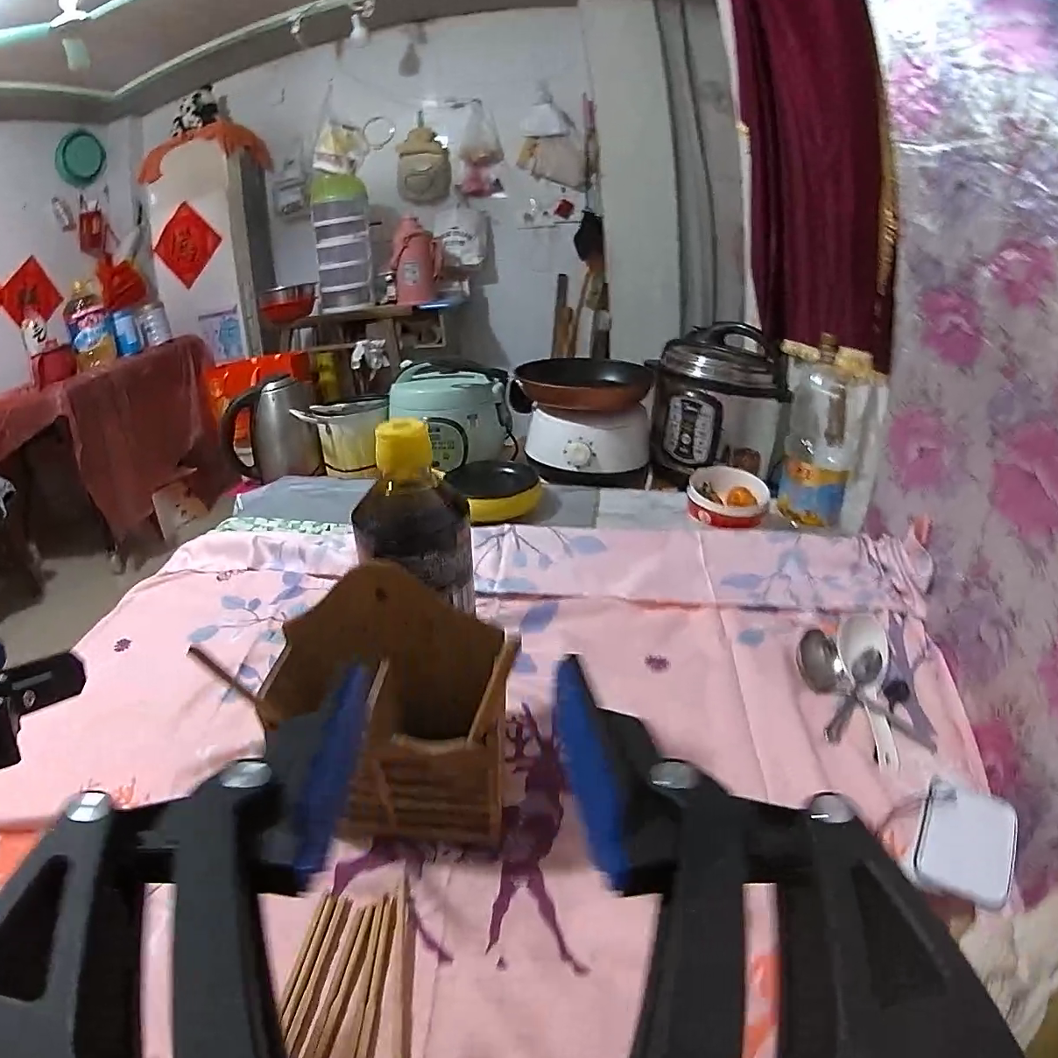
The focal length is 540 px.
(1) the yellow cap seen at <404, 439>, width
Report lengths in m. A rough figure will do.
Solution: Around 0.03 m, I'd say.
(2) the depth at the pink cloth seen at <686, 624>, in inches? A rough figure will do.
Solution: That's 20 in.
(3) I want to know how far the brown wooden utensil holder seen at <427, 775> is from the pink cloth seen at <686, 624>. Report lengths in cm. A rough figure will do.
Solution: Looks like 34 cm.
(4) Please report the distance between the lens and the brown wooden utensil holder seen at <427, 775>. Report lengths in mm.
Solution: It's roughly 301 mm from the lens.
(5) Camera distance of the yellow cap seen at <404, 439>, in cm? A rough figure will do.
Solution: The depth is 31 cm.
